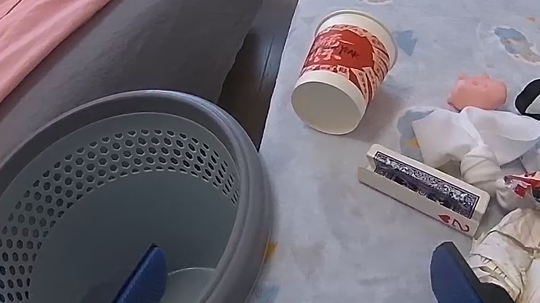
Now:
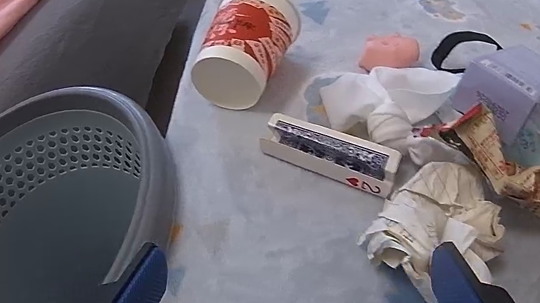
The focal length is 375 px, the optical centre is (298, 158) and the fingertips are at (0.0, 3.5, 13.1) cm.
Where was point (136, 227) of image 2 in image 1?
[236, 241]
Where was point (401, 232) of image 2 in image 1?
[495, 269]
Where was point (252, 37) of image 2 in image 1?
[356, 65]
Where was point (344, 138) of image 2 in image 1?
[440, 176]
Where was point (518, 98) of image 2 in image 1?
out of view
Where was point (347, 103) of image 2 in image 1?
[441, 140]
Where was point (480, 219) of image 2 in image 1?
out of view
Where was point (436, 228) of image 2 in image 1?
[524, 268]
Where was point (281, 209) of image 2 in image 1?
[377, 239]
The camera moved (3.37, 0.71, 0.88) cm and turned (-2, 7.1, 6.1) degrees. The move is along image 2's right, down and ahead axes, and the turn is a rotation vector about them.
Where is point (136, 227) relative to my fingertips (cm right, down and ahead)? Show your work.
Match in image 1: (236, 241)
Lens distortion: too large to triangulate
Depth by eye ≈ 18.5 cm
Right of the camera ≈ -8.7 cm
Down from the camera ≈ 3.7 cm
Offset = (right, down, depth) − fingertips = (-8.7, 3.7, 18.5) − (0.0, 3.5, 13.1) = (-8.7, 0.2, 5.4) cm
Between the fingers? no
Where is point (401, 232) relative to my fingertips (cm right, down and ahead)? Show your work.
Match in image 1: (495, 269)
Lens distortion: too large to triangulate
Depth by eye ≈ 16.2 cm
Right of the camera ≈ 4.7 cm
Down from the camera ≈ 3.3 cm
Offset = (right, down, depth) − fingertips = (4.7, 3.3, 16.2) − (0.0, 3.5, 13.1) = (4.7, -0.2, 3.1) cm
Between the fingers? no
